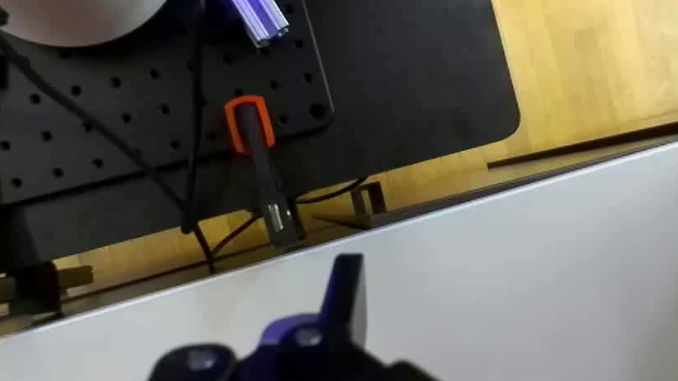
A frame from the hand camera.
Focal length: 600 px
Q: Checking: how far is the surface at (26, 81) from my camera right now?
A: 43.1cm
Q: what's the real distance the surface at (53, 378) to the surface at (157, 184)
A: 14.6cm
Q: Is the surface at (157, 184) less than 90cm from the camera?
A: yes
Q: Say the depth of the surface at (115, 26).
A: 41.5cm
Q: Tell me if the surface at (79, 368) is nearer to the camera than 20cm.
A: no
